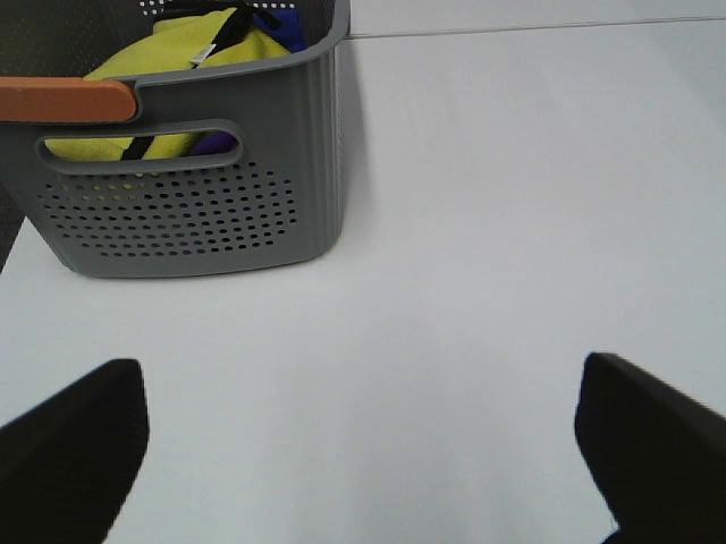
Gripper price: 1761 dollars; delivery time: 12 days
(1) Does pixel <623, 311> appear closer to the camera than pixel <125, 421> in this picture? Yes or no?
Solution: No.
(2) What is the distance between the camera and the grey perforated basket at pixel <194, 193>? Give it in cm. Number only.
Solution: 35.6
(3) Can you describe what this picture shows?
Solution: A grey plastic basket with an orange handle holds yellow, black and purple-blue fabric on a plain white surface, with dark gripper fingertips at the lower edges of the view.
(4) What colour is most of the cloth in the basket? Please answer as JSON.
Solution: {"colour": "yellow"}
(5) which one closer to camera, pixel <673, 103> or pixel <221, 406>?
Solution: pixel <221, 406>
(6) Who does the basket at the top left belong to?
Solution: I can't tell from the photo who owns the basket.
(7) I'd like the distance from the camera to pixel <432, 40>. Give it in cm. Number only.
Solution: 64.1
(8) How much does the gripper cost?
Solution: The gripper costs 1761 dollars.
